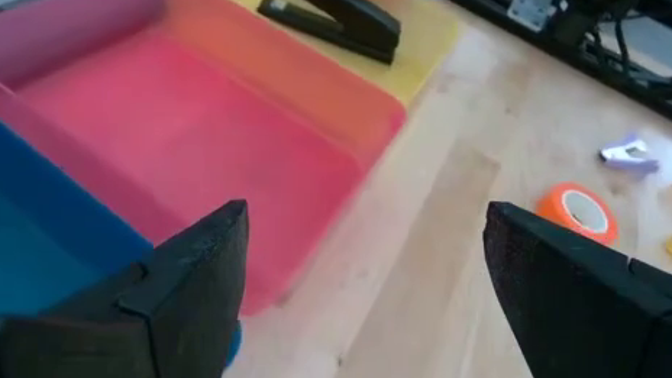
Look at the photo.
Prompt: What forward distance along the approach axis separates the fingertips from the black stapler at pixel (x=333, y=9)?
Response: 404 millimetres

